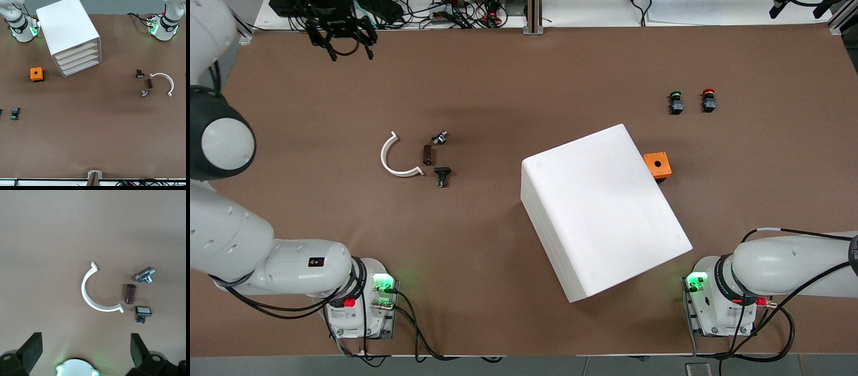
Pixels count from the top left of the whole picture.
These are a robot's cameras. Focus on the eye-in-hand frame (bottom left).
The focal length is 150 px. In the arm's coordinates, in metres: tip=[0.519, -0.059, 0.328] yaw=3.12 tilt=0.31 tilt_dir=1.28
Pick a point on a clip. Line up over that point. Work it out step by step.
Clip: pixel (88, 298)
Going straight down, the gripper lands at: (101, 264)
Error right in the picture: about -0.044 m
Error up in the picture: about -0.117 m
Picture right, in the arm's axes = (cos(yaw), sin(yaw)) = (cos(3.12), sin(3.12)) = (-1.000, 0.022)
Picture up, in the arm's axes = (-sin(yaw), cos(yaw)) = (-0.022, -1.000)
Move = error right * picture right + error up * picture up = -0.044 * (-1.000, 0.022) + (-0.117) * (-0.022, -1.000) = (0.047, 0.116) m
Goal = tip + move = (0.519, -0.059) + (0.047, 0.116) = (0.566, 0.057) m
Distance to move = sqrt(0.047^2 + 0.116^2) = 0.125 m
Already lined up (within 0.02 m)? 0.125 >= 0.02, so no
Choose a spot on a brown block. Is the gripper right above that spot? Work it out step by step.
Brown block: pixel (130, 294)
Going straight down, the gripper lands at: (101, 264)
Error right in the picture: about 0.092 m
Error up in the picture: about -0.090 m
Picture right, in the arm's axes = (cos(yaw), sin(yaw)) = (cos(3.12), sin(3.12)) = (-1.000, 0.022)
Picture up, in the arm's axes = (-sin(yaw), cos(yaw)) = (-0.022, -1.000)
Move = error right * picture right + error up * picture up = 0.092 * (-1.000, 0.022) + (-0.090) * (-0.022, -1.000) = (-0.090, 0.092) m
Goal = tip + move = (0.519, -0.059) + (-0.090, 0.092) = (0.429, 0.033) m
Distance to move = sqrt((-0.090)^2 + 0.092^2) = 0.129 m
Lined up (within 0.02 m)? 0.129 >= 0.02, so no
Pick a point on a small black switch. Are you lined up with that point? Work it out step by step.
Small black switch: pixel (143, 313)
Going straight down, the gripper lands at: (101, 264)
Error right in the picture: about 0.139 m
Error up in the picture: about -0.158 m
Picture right, in the arm's axes = (cos(yaw), sin(yaw)) = (cos(3.12), sin(3.12)) = (-1.000, 0.022)
Picture up, in the arm's axes = (-sin(yaw), cos(yaw)) = (-0.022, -1.000)
Move = error right * picture right + error up * picture up = 0.139 * (-1.000, 0.022) + (-0.158) * (-0.022, -1.000) = (-0.136, 0.161) m
Goal = tip + move = (0.519, -0.059) + (-0.136, 0.161) = (0.383, 0.102) m
Distance to move = sqrt((-0.136)^2 + 0.161^2) = 0.211 m
Lined up (within 0.02 m)? 0.211 >= 0.02, so no
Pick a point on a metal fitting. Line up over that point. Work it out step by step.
Metal fitting: pixel (144, 275)
Going straight down, the gripper lands at: (101, 264)
Error right in the picture: about 0.133 m
Error up in the picture: about -0.028 m
Picture right, in the arm's axes = (cos(yaw), sin(yaw)) = (cos(3.12), sin(3.12)) = (-1.000, 0.022)
Picture up, in the arm's axes = (-sin(yaw), cos(yaw)) = (-0.022, -1.000)
Move = error right * picture right + error up * picture up = 0.133 * (-1.000, 0.022) + (-0.028) * (-0.022, -1.000) = (-0.132, 0.031) m
Goal = tip + move = (0.519, -0.059) + (-0.132, 0.031) = (0.387, -0.028) m
Distance to move = sqrt((-0.132)^2 + 0.031^2) = 0.136 m
Already lined up (within 0.02 m)? 0.136 >= 0.02, so no
